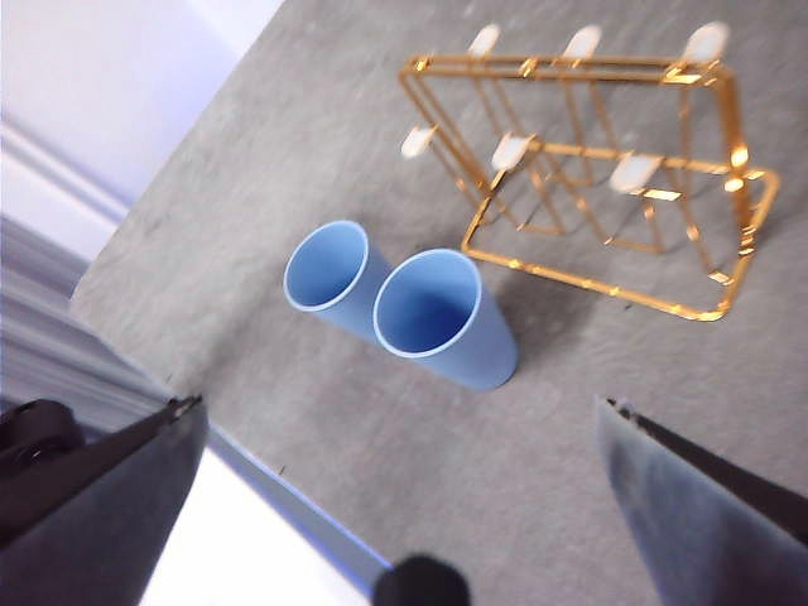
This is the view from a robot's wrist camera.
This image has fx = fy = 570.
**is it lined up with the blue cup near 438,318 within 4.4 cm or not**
no

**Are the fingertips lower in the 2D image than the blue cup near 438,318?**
yes

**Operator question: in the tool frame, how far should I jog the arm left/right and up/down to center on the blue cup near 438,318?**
right 2.0 cm / down 10.4 cm

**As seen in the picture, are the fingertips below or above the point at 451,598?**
above

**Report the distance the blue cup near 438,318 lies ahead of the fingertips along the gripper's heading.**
about 30.0 cm

